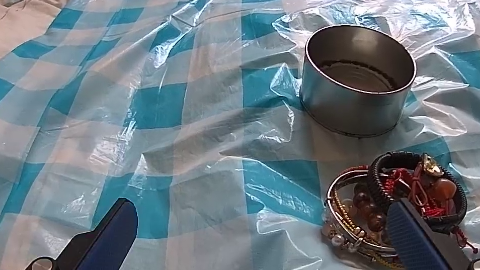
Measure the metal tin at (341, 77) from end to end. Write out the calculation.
Real size ≈ 8.6 cm
Endpoints: (302, 68), (408, 93)
Size in the image = √((408 − 302)² + (93 − 68)²) = 109 px
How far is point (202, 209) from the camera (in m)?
0.20
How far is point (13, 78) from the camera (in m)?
0.24
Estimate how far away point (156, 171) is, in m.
0.23
